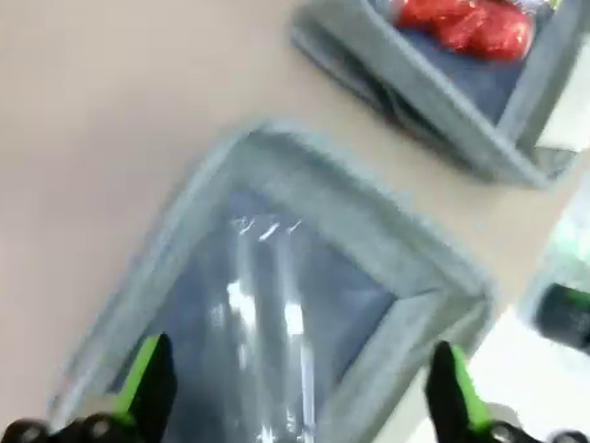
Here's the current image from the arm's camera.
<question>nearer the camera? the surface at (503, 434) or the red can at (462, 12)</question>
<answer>Going with the surface at (503, 434).</answer>
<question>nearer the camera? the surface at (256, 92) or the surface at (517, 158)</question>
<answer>Going with the surface at (517, 158).</answer>
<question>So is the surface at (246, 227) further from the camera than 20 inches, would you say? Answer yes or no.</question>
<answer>no</answer>
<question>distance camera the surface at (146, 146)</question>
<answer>12.8 inches, roughly.</answer>
